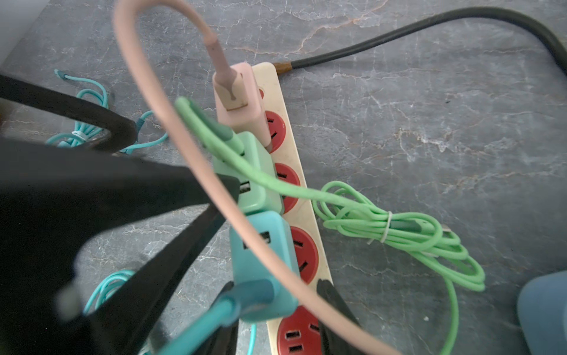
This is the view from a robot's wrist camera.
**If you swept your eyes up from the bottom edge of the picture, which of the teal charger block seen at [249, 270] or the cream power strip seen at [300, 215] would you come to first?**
the teal charger block

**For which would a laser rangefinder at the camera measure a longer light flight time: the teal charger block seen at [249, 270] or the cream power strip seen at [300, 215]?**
the cream power strip

